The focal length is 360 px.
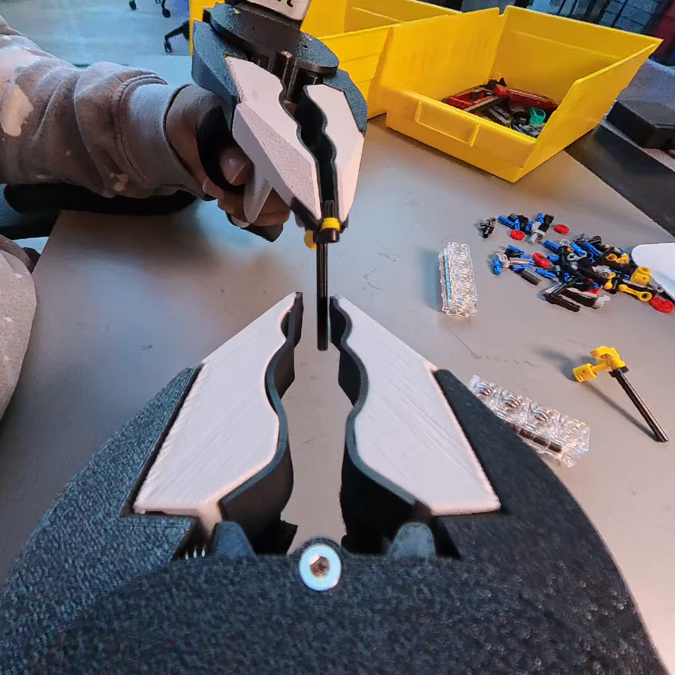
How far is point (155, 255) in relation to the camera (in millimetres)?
283

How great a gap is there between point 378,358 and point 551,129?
404 millimetres

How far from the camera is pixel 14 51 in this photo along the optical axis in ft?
0.84

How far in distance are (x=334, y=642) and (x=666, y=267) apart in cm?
42.2

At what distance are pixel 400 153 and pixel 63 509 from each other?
47.0 centimetres

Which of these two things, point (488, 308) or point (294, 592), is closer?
point (294, 592)

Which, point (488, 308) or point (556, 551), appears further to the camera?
point (488, 308)

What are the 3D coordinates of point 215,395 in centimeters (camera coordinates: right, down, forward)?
(-3.0, 1.4, 8.6)

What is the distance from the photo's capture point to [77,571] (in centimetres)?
5.3

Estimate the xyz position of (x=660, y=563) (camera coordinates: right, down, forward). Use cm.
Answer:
(15.5, 10.9, 18.3)

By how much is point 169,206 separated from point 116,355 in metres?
0.16

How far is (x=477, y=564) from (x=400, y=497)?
0.59 inches

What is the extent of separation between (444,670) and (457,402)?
0.05m

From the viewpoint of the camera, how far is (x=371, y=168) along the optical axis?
410 mm

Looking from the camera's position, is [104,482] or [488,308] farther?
[488,308]

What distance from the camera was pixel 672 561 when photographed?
0.18 metres

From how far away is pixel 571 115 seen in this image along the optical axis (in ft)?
1.30

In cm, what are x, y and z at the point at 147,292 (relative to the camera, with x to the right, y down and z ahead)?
(-14.2, -3.4, 25.8)

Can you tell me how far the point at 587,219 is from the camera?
0.38 meters

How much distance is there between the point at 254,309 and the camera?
25.8cm

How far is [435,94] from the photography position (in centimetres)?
52.7
